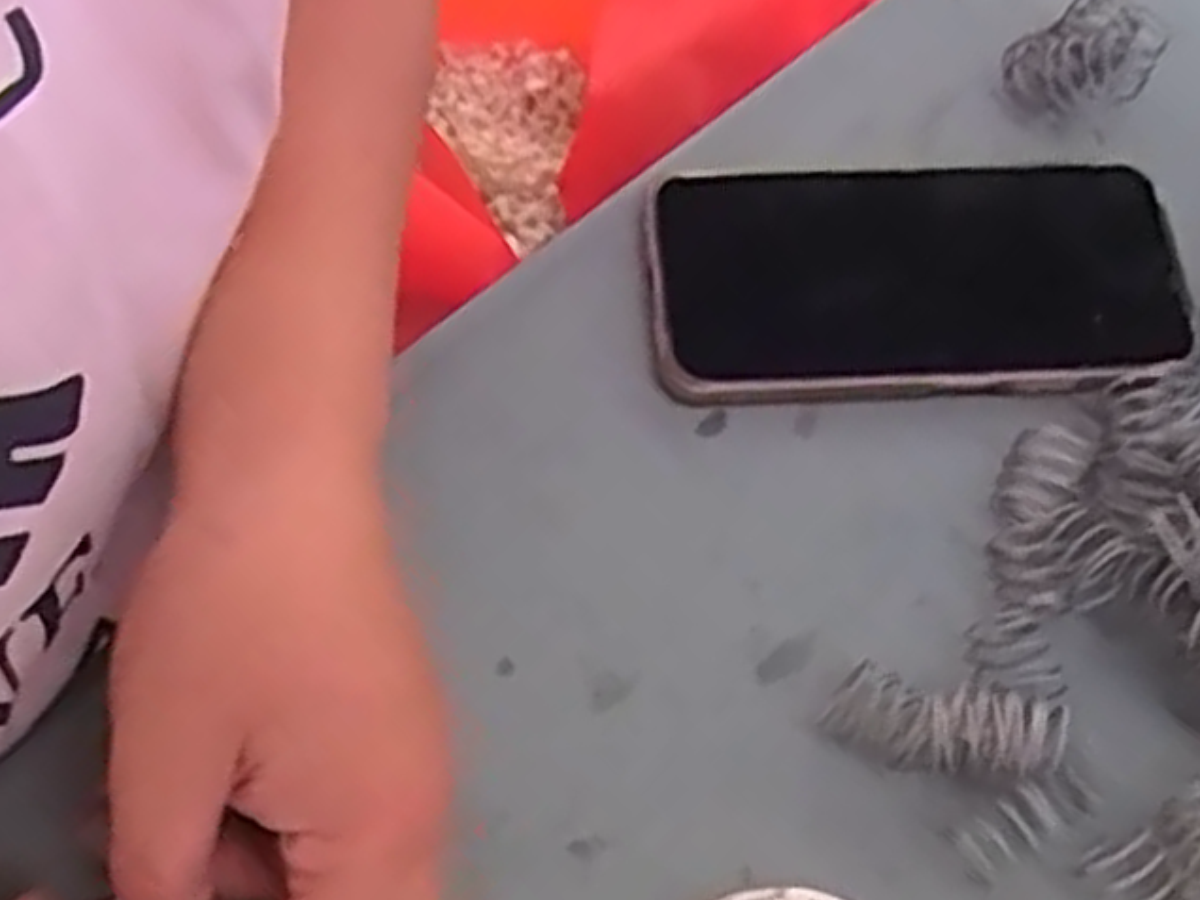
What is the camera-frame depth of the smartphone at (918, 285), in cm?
42.1
